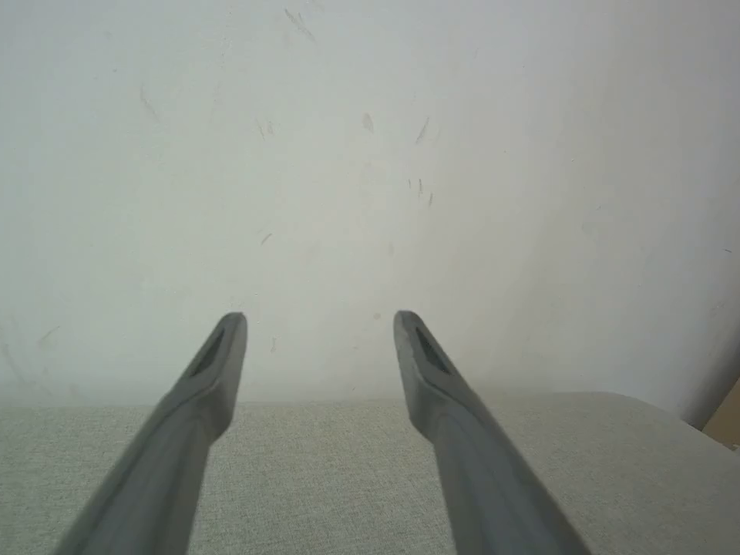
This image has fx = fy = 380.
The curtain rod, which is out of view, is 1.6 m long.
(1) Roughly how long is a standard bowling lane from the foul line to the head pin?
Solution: It's about 18.3 metres, or 60 feet.
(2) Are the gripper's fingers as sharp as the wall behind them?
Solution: No, the fingers look softer and blurrier, especially toward the bottom of the picture.
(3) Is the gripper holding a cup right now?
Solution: No, there's nothing between its fingers.
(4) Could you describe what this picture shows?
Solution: Two grey gripper fingers reach out over a grey-beige, fabric-like surface in front of a pale wall covered in small scuffs and marks, with a bit of something brown at the right edge.
(5) how much further back is point (487, 106) compared to point (42, 43)
Use a full sentence.
Solution: Point (487, 106) is farther from the camera than point (42, 43) by 0.171 m.
(6) I'm trying to figure out if point (611, 131) or point (640, 506) is closer to the camera. Which? Use a full sentence.
Solution: Of point (640, 506) and point (611, 131), the one nearer the lens is point (640, 506).
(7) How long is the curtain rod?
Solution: The curtain rod is 1.6 m long.
